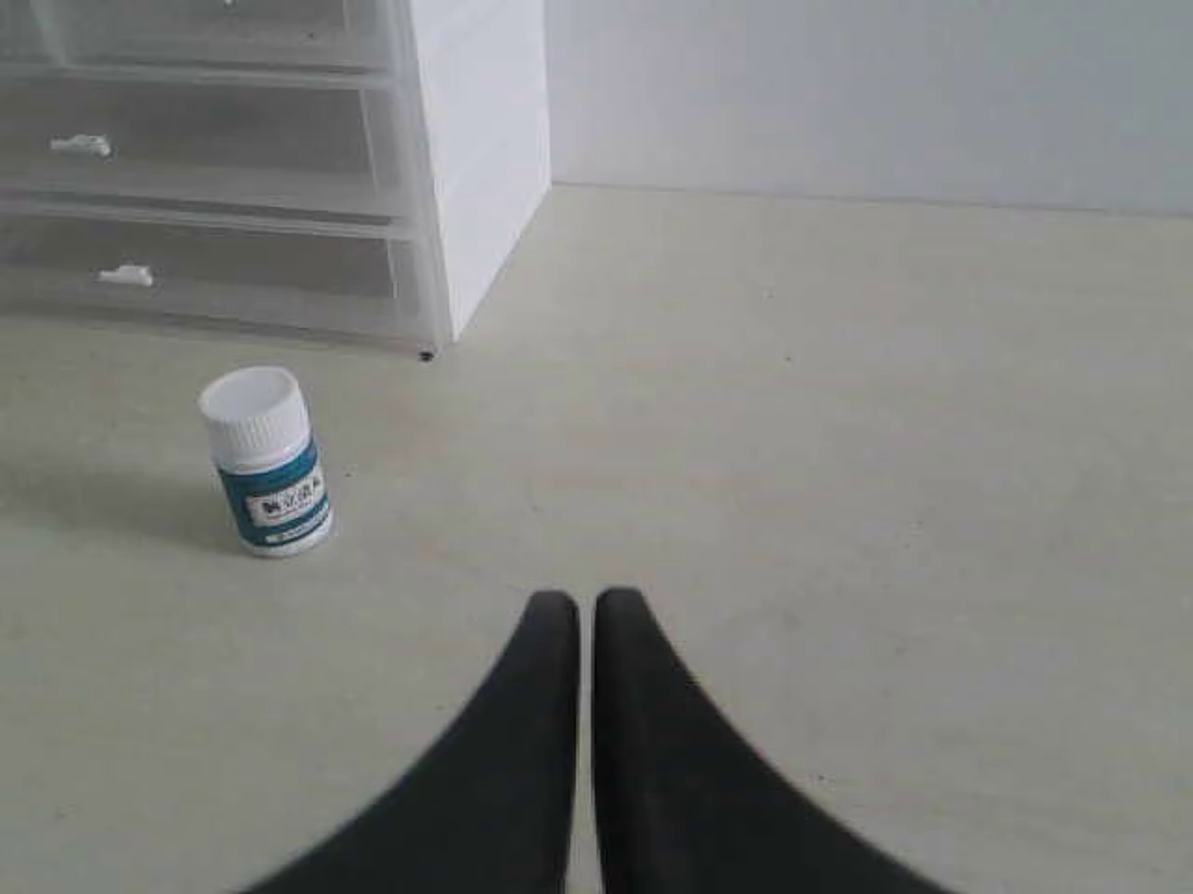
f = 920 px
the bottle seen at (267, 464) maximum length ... 8 cm
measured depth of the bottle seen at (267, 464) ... 35 cm
